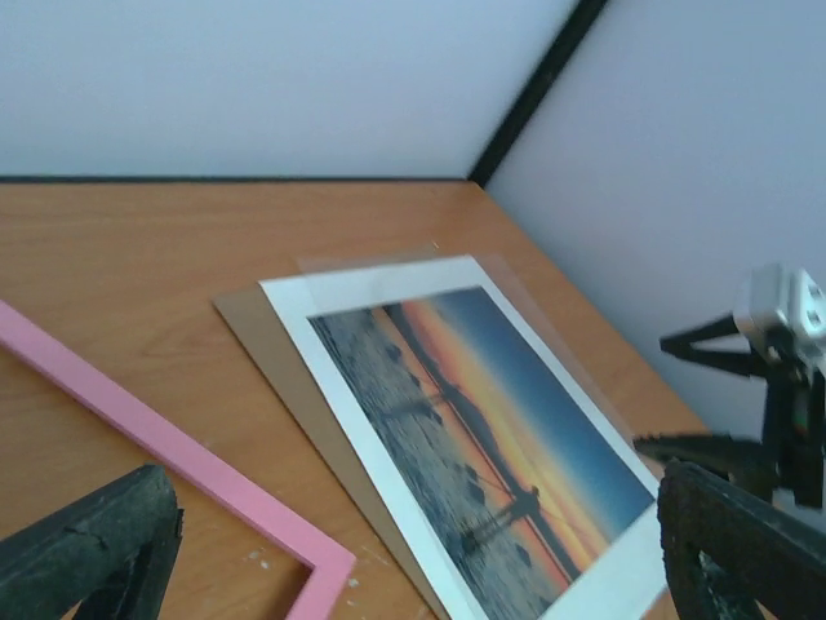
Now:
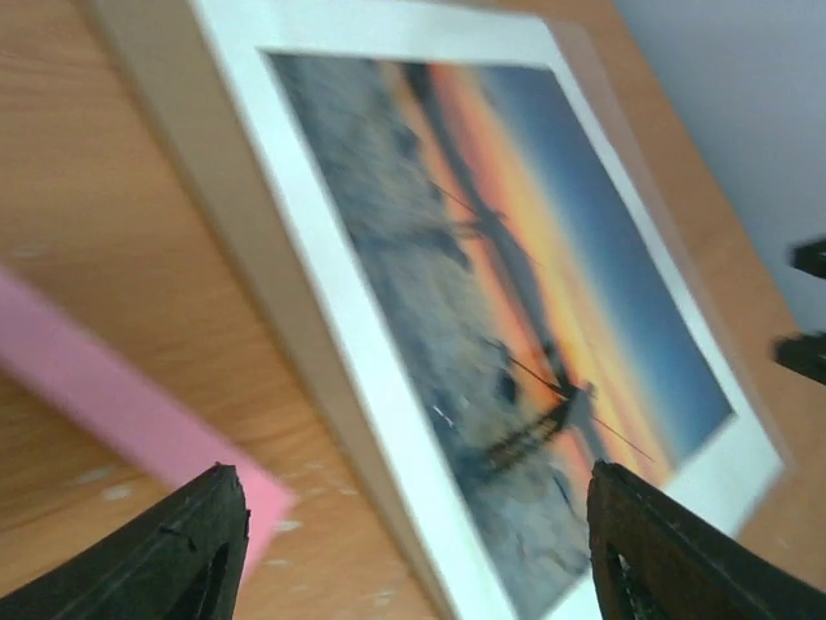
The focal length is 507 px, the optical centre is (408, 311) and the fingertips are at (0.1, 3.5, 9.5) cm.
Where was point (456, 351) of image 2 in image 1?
[439, 474]
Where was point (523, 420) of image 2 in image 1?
[490, 513]
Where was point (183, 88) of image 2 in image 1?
[273, 348]
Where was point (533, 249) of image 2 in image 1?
[482, 405]
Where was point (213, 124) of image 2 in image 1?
[290, 364]
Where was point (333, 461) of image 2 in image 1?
[375, 544]
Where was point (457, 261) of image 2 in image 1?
[434, 419]
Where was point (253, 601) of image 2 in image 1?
out of view
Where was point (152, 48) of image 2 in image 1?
[255, 330]
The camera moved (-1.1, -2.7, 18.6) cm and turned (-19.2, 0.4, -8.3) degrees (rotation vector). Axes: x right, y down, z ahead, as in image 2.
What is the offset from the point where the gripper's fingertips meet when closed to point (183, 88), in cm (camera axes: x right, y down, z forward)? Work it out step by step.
Same point in image 1: (273, 348)
Lens distortion: small
Corrected for the turn = (273, 348) rotated by (19.2, -0.4, 8.3) degrees = (272, 154)
Parallax in x = 272 - 183 = 89 px
Pixels from centre = 272 - 408 = -136 px
Depth = (focal length × move right - pixels from centre × move ahead) / parallax = (507 × (-1.1) - (-136) × 18.6) / 89 = (-557.7 - (-2529.6)) / 89 = 1971.9 / 89 = 22.2 cm
Right of the camera = (x - centre x) × depth / focal length = (183 - 408) × 22.2 / 507 = -9.9 cm
Down from the camera = (y - centre y) × depth / focal length = (88 - 311) × 22.2 / 507 = -9.8 cm
Offset = (right, down, depth) - fingertips = (-9.9, -9.8, 22.2) - (0.1, 3.5, 9.5) = (-10.0, -13.3, 12.7) cm
Between the fingers? no
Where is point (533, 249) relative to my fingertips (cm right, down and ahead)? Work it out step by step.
Same point in image 1: (482, 405)
Lens distortion: small
Corrected for the turn = (482, 405) rotated by (19.2, -0.4, 8.3) degrees = (476, 243)
Parallax in x = 476 - 533 = -57 px
Pixels from centre = 476 - 408 = 68 px
Depth = (focal length × move right - pixels from centre × move ahead) / parallax = (507 × (-1.1) - 68 × 18.6) / (-57) = (-557.7 - 1264.8) / (-57) = -1822.5 / (-57) = 32.0 cm
Right of the camera = (x - centre x) × depth / focal length = (533 - 408) × 32.0 / 507 = 7.9 cm
Down from the camera = (y - centre y) × depth / focal length = (249 - 311) × 32.0 / 507 = -3.9 cm
Offset = (right, down, depth) - fingertips = (7.9, -3.9, 32.0) - (0.1, 3.5, 9.5) = (7.8, -7.4, 22.5) cm
Between the fingers? no
